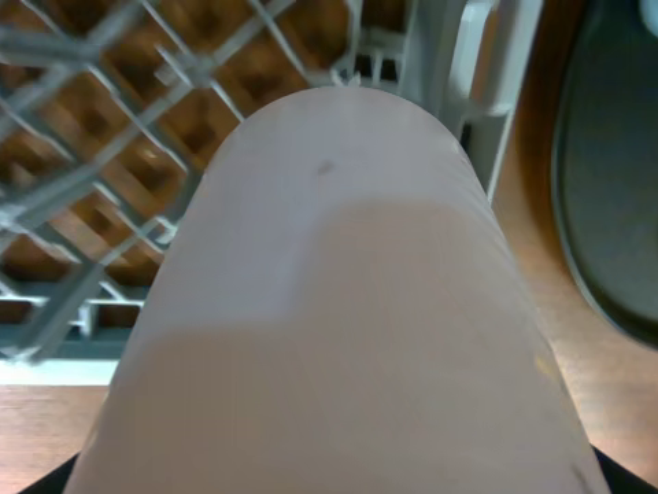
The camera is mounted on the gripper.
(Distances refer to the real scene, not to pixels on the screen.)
What's the spatial distance between the point at x=642, y=295 and the point at x=95, y=155?
Answer: Somewhere around 0.368 metres.
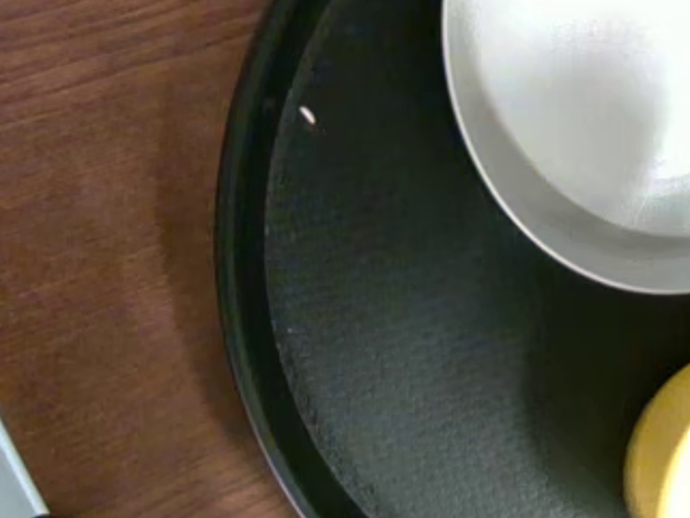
What's the spatial distance between the point at x=523, y=216 and the point at x=684, y=428?
Answer: Somewhere around 0.101 metres.
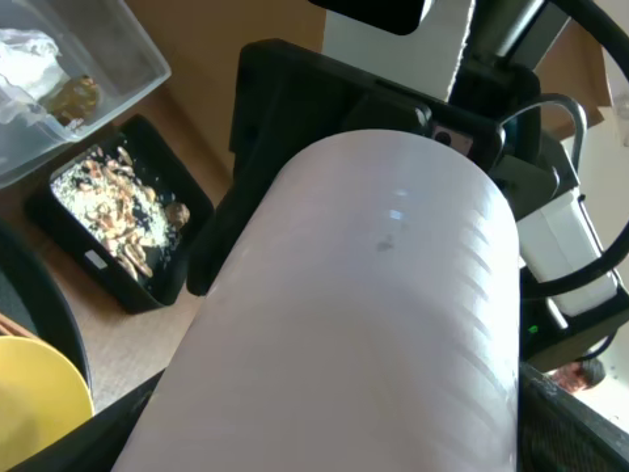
What's the spatial distance between the point at x=592, y=59 and the point at x=379, y=220?
Answer: Somewhere around 0.992 metres.
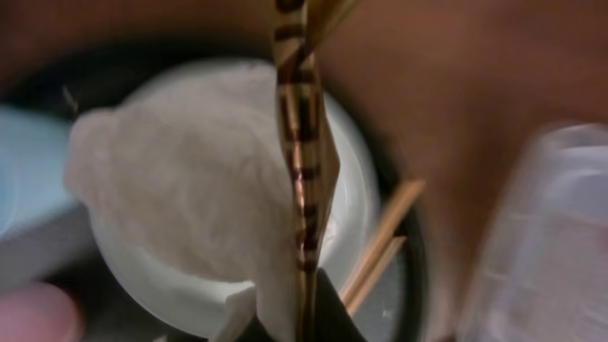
What's the spatial distance between the point at x=407, y=162 and the point at x=253, y=93?
Answer: Somewhere around 0.119 metres.
